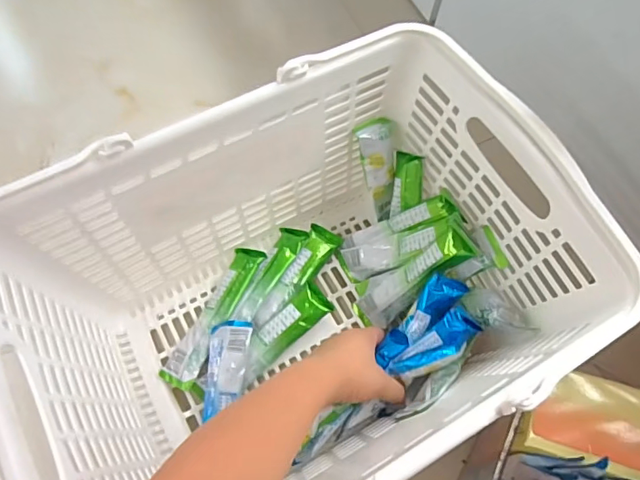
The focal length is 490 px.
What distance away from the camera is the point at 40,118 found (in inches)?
25.08

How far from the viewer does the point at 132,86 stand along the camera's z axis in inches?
26.23

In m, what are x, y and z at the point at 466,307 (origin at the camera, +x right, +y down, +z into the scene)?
(0.149, 0.068, 0.501)

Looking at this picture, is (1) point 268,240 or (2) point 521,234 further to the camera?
(1) point 268,240

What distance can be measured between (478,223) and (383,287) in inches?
4.67

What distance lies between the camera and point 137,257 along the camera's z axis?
0.48 m

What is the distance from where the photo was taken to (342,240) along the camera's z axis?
57.5 cm

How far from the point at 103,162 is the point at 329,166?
0.798ft

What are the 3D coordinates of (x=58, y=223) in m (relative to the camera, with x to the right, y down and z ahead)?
(-0.211, -0.013, 0.397)

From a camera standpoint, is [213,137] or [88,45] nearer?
[213,137]

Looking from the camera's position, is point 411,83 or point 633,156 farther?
point 633,156

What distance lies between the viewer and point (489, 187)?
455mm

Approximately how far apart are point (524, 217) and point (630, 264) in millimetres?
95

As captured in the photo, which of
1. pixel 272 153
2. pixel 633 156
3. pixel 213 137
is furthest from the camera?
pixel 633 156

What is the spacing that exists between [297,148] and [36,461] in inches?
12.91

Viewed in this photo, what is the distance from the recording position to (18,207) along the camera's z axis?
36.2 centimetres

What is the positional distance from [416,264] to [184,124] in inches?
10.16

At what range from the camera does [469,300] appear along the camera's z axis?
1.639 ft

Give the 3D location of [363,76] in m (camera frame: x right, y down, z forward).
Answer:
(0.040, -0.151, 0.457)

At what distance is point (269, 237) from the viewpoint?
58.5 centimetres

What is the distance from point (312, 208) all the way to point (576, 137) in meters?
0.33

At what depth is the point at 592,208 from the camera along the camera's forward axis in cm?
37.3

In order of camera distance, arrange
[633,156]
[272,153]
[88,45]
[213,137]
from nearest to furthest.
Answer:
[213,137]
[272,153]
[633,156]
[88,45]
